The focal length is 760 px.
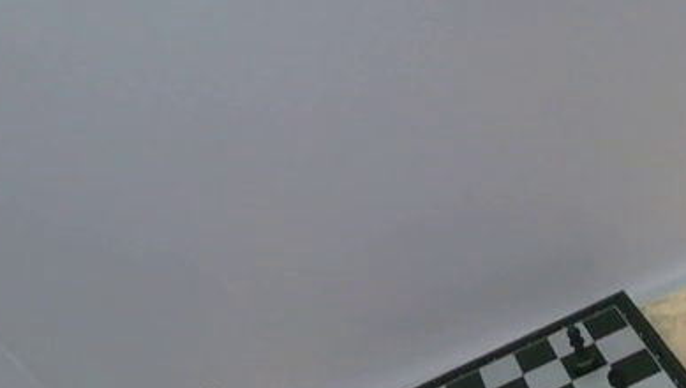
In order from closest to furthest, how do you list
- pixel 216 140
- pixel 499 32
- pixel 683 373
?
pixel 683 373 < pixel 499 32 < pixel 216 140

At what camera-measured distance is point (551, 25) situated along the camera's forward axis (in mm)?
616

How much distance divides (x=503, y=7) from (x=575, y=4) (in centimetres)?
5.9

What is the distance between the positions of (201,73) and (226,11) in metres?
0.053

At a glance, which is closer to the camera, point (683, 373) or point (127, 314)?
point (683, 373)

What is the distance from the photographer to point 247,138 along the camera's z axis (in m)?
0.662

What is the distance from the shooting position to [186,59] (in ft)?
2.086

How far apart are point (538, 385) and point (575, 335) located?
5.5 cm

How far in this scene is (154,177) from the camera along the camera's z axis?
2.225 feet

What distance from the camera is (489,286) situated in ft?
2.365

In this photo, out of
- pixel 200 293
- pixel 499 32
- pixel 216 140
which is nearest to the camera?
pixel 499 32

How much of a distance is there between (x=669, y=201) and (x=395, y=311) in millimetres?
282

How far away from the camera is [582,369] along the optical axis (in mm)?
623

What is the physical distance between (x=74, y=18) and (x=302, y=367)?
0.367 m

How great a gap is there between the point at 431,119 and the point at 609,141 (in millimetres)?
162

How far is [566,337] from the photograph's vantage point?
67.0 centimetres

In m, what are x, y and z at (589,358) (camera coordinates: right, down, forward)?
(0.215, 0.143, 0.629)

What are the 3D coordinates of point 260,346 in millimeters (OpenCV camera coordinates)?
(-79, 150, 753)

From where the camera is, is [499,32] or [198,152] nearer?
[499,32]

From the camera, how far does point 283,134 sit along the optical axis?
0.660m

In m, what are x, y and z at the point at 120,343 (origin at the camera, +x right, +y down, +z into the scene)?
(-0.207, 0.143, 0.752)

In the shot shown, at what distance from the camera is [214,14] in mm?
621
